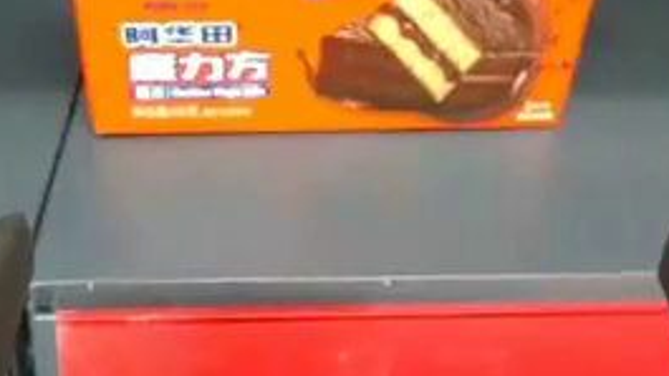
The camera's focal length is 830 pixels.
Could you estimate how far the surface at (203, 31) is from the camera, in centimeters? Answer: 28.6 centimeters.
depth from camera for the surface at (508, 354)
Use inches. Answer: Approximately 9.8 inches.
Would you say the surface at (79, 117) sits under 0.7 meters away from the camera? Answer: yep
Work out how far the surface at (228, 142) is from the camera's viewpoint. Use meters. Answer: The depth is 0.309 meters.
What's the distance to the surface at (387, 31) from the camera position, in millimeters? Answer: Maybe 294 millimeters.
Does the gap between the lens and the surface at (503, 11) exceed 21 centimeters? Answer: yep
